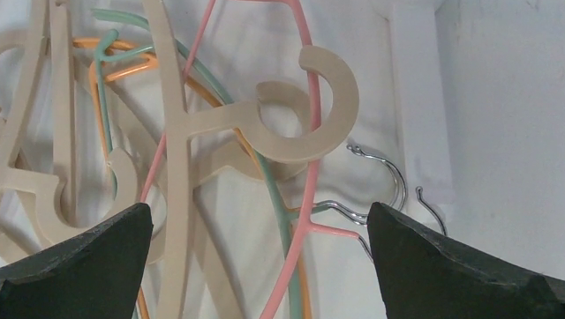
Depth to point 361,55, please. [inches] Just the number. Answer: 11.8
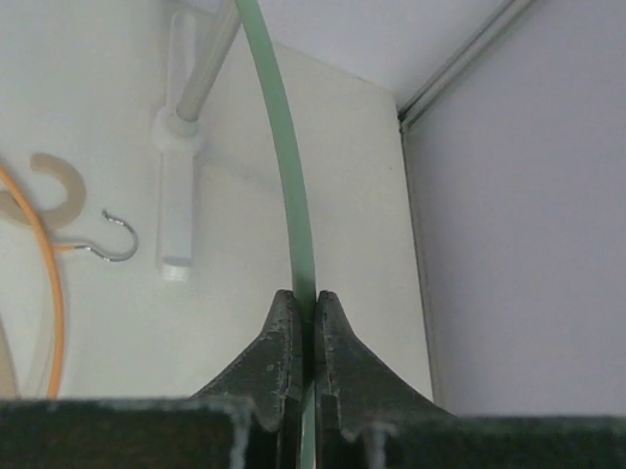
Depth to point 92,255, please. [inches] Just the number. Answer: 19.1
